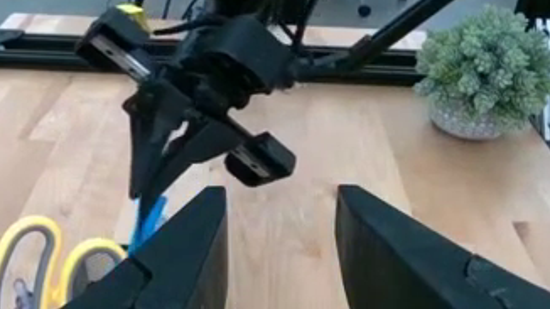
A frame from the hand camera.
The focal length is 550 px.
Let's figure out how wide the green plant ball is. [cm] Answer in JSON.
Answer: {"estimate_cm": 13.1}
I'd like the distance from the camera to the green plant ball. [cm] Answer in JSON.
Answer: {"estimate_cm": 55.4}
